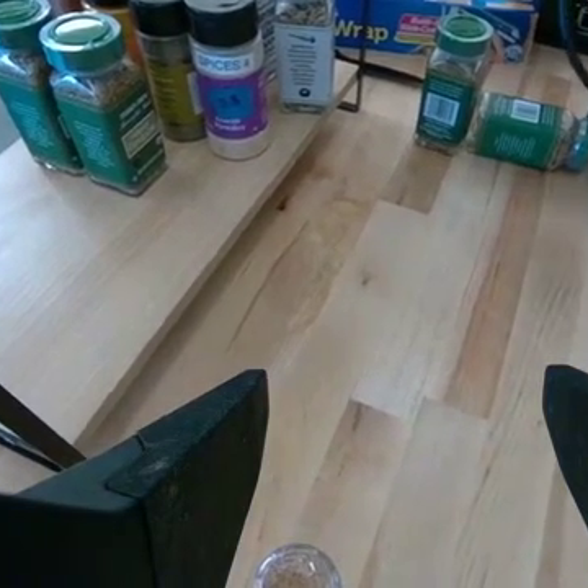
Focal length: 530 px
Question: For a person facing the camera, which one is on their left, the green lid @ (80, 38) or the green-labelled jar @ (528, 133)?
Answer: the green-labelled jar

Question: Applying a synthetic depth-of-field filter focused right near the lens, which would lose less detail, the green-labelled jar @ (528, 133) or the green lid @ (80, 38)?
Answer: the green lid

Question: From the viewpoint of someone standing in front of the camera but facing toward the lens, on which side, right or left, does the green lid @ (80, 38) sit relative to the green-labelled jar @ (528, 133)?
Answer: right

